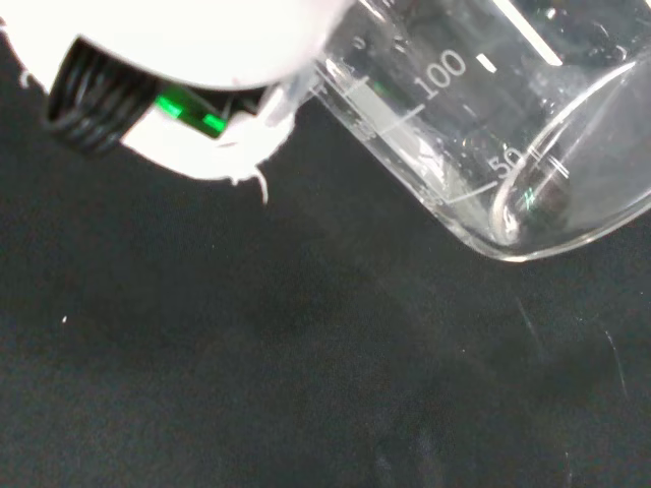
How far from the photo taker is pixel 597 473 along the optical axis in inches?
9.85

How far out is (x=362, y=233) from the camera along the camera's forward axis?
25.1 cm

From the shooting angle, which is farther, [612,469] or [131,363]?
[612,469]

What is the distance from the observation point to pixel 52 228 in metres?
0.233

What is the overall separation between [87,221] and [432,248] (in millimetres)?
135

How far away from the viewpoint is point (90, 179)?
23.8 cm

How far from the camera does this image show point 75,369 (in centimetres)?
22.7

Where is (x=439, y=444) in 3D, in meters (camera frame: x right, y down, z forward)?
(0.043, 0.078, 0.242)

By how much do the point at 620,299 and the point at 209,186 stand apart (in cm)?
17.7

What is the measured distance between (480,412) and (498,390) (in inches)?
0.45

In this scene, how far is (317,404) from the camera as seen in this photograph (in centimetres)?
23.8

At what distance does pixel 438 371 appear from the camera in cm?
24.7

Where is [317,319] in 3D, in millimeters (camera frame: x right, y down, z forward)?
(-4, 29, 243)

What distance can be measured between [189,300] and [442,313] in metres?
0.100

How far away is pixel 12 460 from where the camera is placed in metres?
0.219

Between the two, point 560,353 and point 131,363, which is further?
point 560,353
